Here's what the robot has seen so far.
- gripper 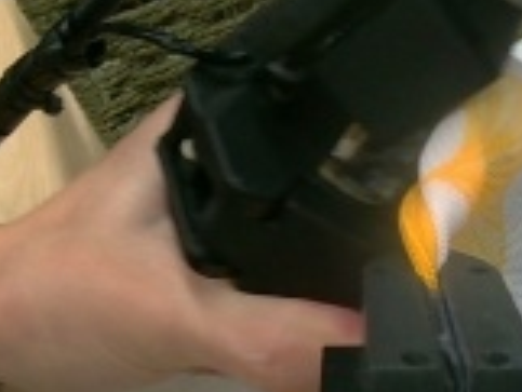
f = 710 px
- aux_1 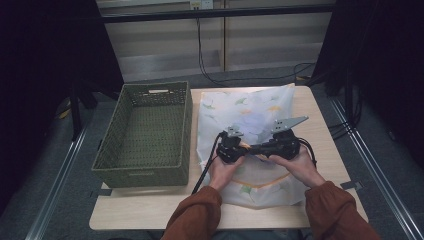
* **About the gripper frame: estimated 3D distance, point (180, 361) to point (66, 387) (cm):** 3.7
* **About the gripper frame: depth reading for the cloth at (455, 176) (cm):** 12.8
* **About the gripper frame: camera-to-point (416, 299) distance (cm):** 9.2
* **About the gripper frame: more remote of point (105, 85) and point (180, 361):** point (105, 85)
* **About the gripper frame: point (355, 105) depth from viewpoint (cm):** 12.6
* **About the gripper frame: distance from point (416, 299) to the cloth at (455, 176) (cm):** 4.3
